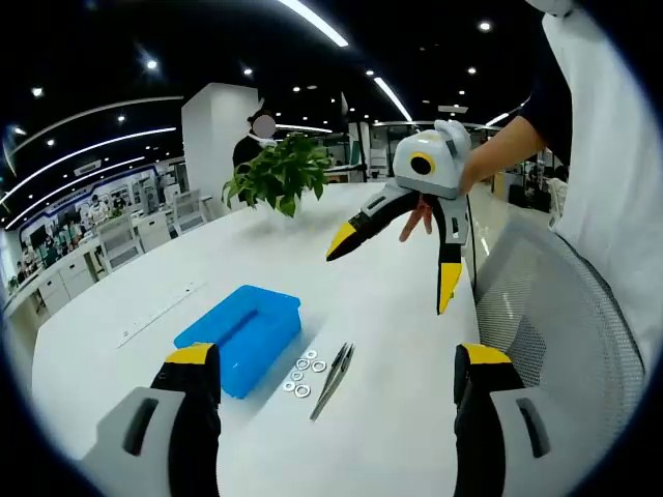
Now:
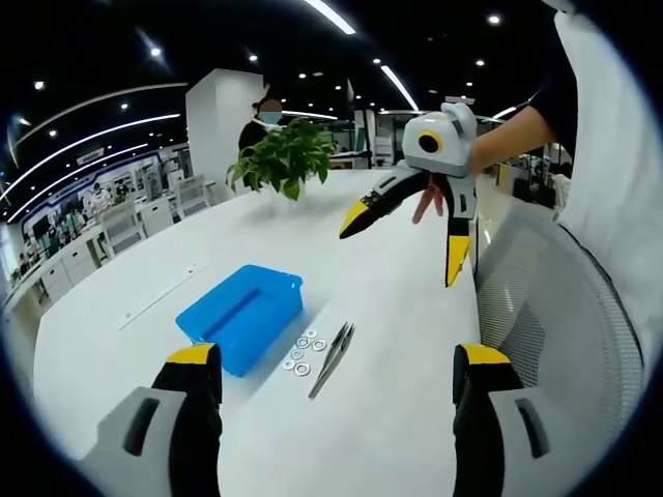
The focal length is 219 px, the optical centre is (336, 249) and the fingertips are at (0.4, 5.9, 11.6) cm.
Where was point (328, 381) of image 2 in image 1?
[329, 402]
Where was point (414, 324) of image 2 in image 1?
[412, 341]
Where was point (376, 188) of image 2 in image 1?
[364, 209]
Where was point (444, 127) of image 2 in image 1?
[438, 149]
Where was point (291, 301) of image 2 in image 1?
[289, 322]
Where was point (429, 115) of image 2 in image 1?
[422, 134]
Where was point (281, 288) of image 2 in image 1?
[279, 309]
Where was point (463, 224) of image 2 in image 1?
[455, 249]
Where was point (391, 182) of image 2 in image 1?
[379, 203]
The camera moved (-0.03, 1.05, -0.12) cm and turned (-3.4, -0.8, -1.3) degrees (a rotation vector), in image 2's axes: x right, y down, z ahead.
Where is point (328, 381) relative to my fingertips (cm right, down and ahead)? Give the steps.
Match in image 1: (329, 402)
Lens distortion: too large to triangulate
Depth by eye: about 21.0 cm
Right of the camera: about -0.8 cm
Down from the camera: about 14.6 cm
Offset = (right, down, depth) - fingertips = (-0.8, 14.6, 21.0) - (0.4, 5.9, 11.6) = (-1.2, 8.7, 9.4) cm
Between the fingers? no
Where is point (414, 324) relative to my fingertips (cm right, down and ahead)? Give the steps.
Match in image 1: (412, 341)
Lens distortion: too large to triangulate
Depth by eye: about 27.5 cm
Right of the camera: about 10.8 cm
Down from the camera: about 10.3 cm
Offset = (right, down, depth) - fingertips = (10.8, 10.3, 27.5) - (0.4, 5.9, 11.6) = (10.4, 4.4, 15.9) cm
Between the fingers? no
